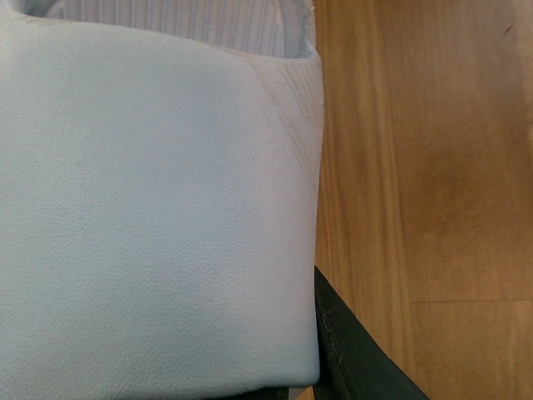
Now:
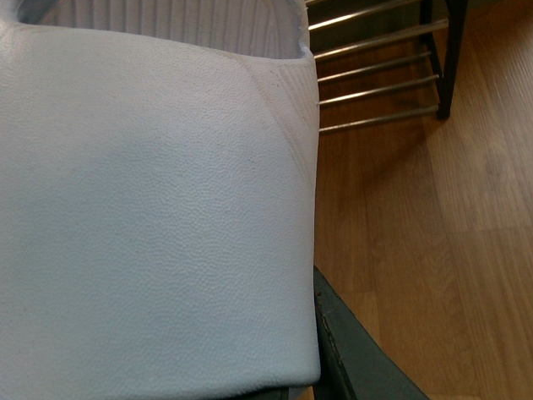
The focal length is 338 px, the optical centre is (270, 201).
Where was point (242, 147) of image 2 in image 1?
moved
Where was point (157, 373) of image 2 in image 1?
moved
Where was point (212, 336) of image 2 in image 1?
moved
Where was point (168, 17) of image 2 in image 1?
moved
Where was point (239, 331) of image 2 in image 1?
moved
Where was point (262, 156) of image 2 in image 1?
moved
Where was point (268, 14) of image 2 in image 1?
moved
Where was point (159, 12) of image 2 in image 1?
moved
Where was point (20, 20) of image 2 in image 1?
moved
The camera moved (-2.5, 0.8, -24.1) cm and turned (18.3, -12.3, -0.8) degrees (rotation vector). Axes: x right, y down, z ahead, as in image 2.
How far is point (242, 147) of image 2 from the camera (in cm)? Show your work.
In image 1: it moved, so can't triangulate
Depth: about 6.7 cm
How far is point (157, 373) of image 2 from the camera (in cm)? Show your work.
In image 1: it moved, so can't triangulate
Depth: about 5.5 cm
